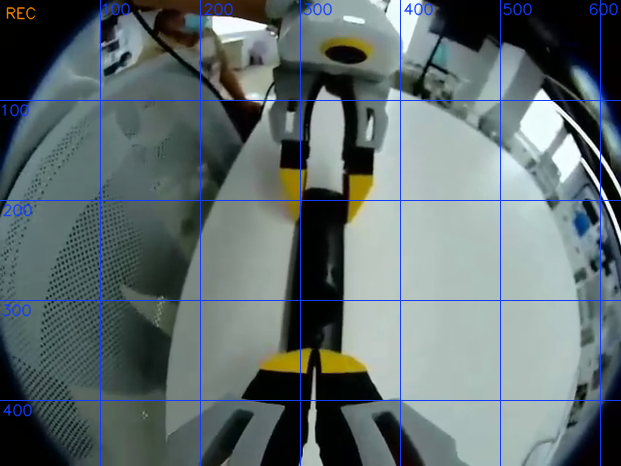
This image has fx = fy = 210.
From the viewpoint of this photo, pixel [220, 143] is 20.5 centimeters away.
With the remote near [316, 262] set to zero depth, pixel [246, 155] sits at 6.6 centimeters.
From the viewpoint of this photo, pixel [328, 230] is 16.6 centimeters away.
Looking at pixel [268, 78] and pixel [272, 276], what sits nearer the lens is pixel [272, 276].
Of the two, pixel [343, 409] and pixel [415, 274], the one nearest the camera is pixel [343, 409].
